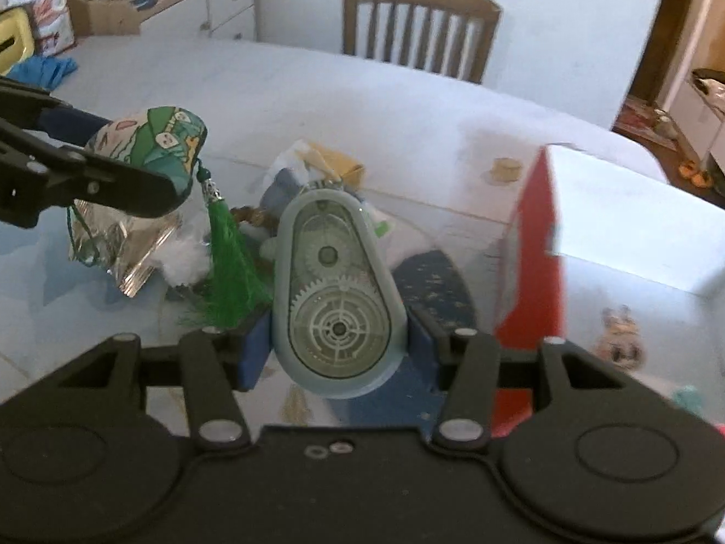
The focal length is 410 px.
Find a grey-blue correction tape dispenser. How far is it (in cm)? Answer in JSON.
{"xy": [332, 289], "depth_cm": 13.5}
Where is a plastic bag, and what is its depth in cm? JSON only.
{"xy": [291, 174], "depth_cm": 32.8}
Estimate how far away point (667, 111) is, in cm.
221.5
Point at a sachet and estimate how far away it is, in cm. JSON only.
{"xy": [155, 144], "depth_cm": 16.1}
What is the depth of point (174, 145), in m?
0.17
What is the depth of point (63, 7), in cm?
59.9
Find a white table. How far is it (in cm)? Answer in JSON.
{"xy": [352, 103], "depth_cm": 51.8}
